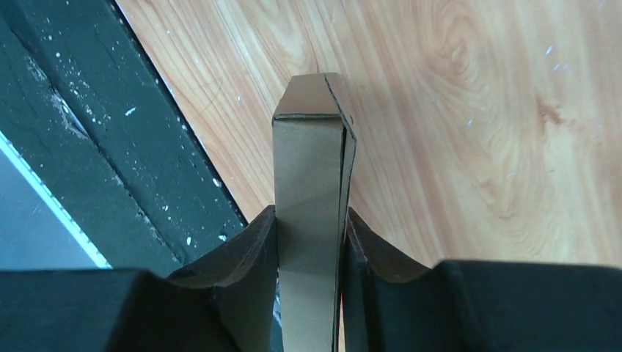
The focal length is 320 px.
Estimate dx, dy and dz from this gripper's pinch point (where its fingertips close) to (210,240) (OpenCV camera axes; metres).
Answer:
(-0.067, 0.031, 0.085)

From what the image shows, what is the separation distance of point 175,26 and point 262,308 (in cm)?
16.8

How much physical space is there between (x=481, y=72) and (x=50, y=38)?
25.6 cm

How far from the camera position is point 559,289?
0.104 ft

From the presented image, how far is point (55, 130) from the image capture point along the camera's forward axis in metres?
0.21

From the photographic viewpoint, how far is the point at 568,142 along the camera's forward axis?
189 millimetres

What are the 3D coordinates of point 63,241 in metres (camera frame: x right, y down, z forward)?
(-0.190, 0.052, 0.243)

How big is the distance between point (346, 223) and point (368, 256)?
0.03m

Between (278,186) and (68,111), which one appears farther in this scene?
(68,111)

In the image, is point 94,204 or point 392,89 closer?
point 392,89

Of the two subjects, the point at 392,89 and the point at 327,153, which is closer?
the point at 327,153

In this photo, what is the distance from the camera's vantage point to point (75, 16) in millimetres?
183

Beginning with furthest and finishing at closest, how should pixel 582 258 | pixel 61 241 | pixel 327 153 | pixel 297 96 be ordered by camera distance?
pixel 61 241 > pixel 582 258 > pixel 297 96 > pixel 327 153

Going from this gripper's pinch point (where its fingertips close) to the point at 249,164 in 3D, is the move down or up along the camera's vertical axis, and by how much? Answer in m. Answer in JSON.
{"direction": "up", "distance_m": 0.024}

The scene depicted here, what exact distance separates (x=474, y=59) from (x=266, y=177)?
145 millimetres

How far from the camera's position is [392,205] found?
0.702 ft

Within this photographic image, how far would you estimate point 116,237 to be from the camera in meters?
0.23

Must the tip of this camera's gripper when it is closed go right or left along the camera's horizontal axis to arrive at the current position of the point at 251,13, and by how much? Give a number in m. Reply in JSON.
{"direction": "left", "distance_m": 0.026}

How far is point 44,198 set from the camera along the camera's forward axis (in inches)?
8.98

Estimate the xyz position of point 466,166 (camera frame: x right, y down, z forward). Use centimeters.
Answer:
(10.1, -0.5, 20.0)

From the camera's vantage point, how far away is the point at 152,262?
0.24 metres

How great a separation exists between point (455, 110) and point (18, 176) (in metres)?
0.30

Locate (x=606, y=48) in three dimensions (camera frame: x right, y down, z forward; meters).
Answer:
(0.162, -0.068, 0.169)

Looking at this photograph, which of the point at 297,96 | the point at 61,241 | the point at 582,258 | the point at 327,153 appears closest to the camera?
the point at 327,153

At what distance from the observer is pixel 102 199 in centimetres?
22.4

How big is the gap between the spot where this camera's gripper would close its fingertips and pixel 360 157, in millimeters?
73

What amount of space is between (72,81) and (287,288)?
7.37 inches
